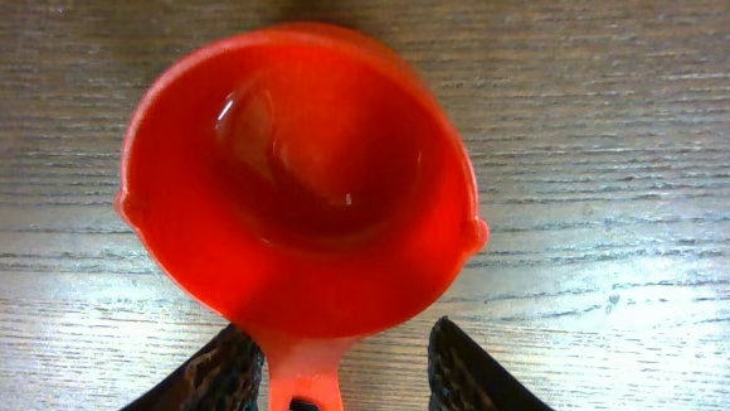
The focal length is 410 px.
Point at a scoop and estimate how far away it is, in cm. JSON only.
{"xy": [297, 196], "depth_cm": 9.5}
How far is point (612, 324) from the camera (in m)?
0.11
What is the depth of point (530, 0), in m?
0.08
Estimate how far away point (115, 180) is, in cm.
10.1
